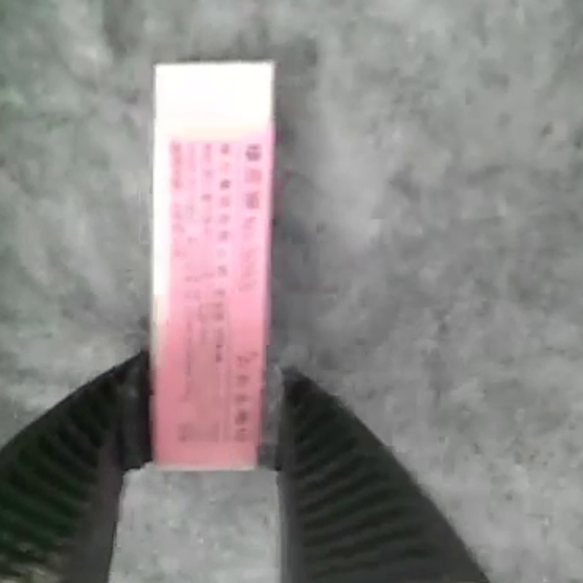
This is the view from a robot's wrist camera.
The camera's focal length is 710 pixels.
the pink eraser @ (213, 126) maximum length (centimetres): 6.5
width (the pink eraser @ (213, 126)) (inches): 0.7
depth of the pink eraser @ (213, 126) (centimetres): 10.2
